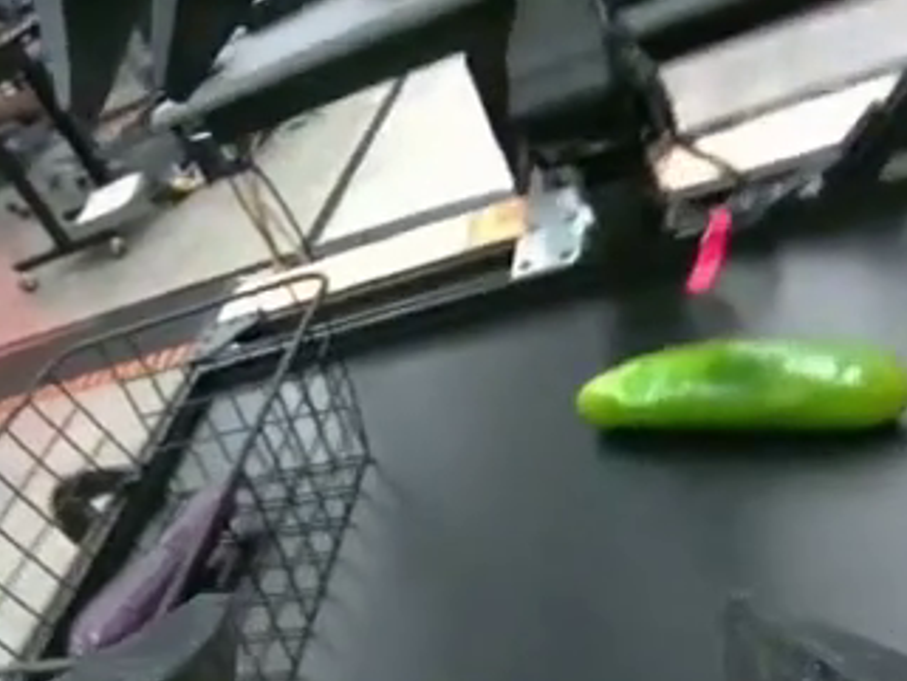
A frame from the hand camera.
Prompt: When handing tools across in bottom-to-top image order, which of the green cucumber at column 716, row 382 or the purple eggplant passes over last?
Response: The green cucumber.

Prompt: Which way could the purple eggplant slide in the image and risk hitting the green cucumber, left or right?
Response: Right.

Prompt: For someone standing behind the camera and facing the same way, is the green cucumber to their right or left of the purple eggplant?
Response: Right.

